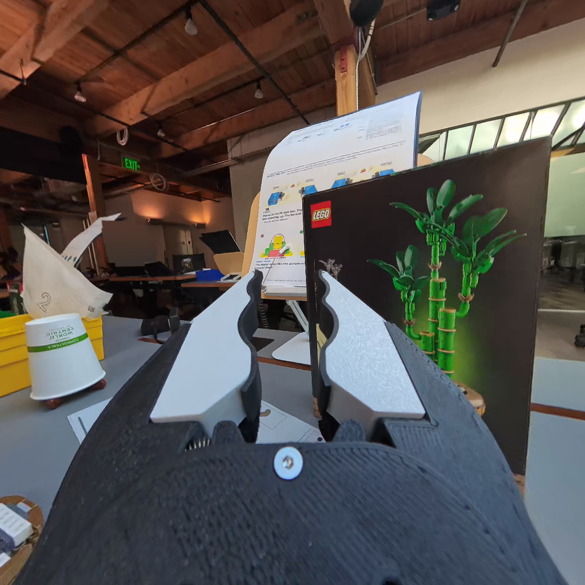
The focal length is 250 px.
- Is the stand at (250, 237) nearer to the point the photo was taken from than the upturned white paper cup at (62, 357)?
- no
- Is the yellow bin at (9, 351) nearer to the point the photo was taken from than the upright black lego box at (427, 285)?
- no
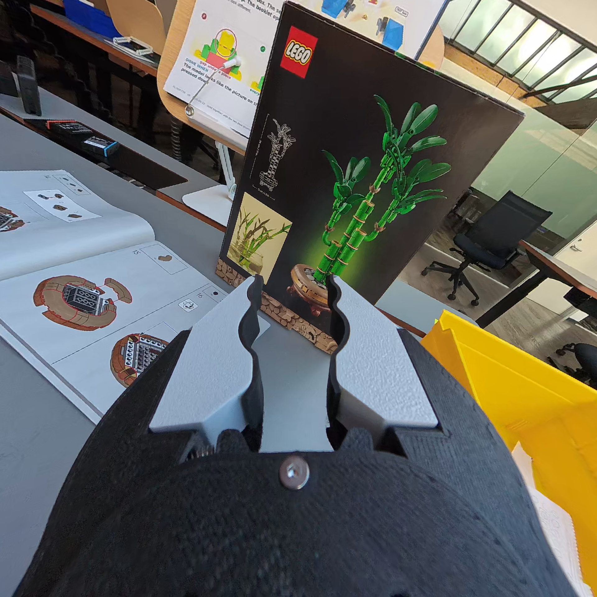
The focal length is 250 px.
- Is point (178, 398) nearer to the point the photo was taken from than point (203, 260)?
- yes
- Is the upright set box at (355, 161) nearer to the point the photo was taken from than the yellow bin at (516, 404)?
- yes
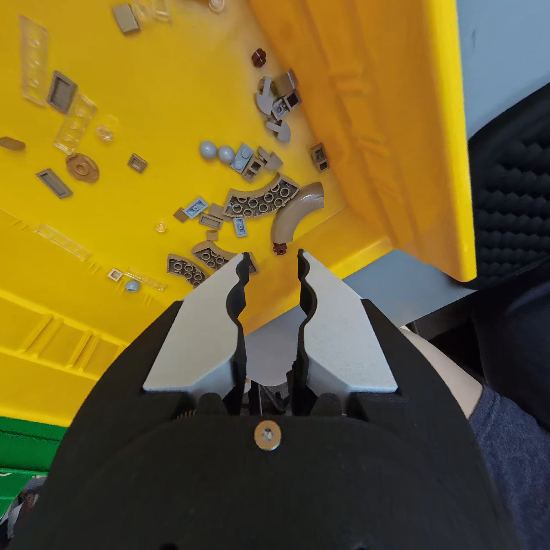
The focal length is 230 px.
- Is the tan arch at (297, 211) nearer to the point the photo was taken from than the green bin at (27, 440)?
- yes
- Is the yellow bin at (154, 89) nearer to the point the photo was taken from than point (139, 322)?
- yes
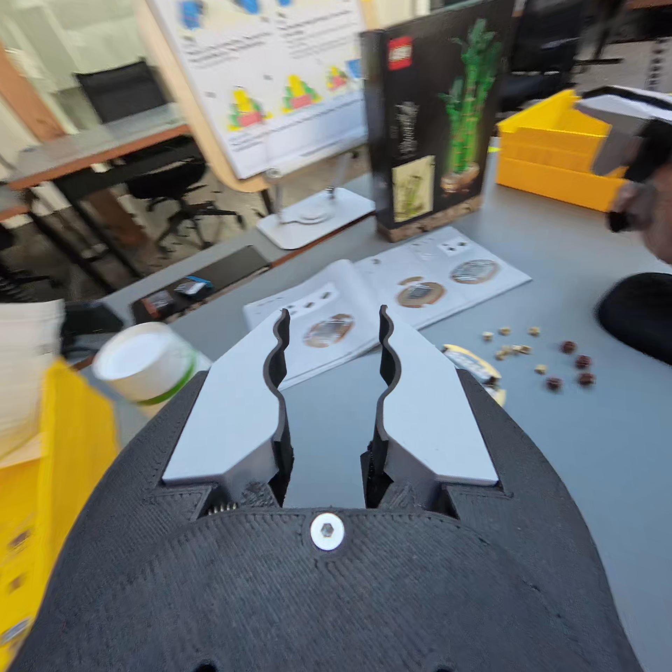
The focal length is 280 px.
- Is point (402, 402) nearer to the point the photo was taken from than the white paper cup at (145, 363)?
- yes
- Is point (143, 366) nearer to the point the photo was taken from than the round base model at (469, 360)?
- yes
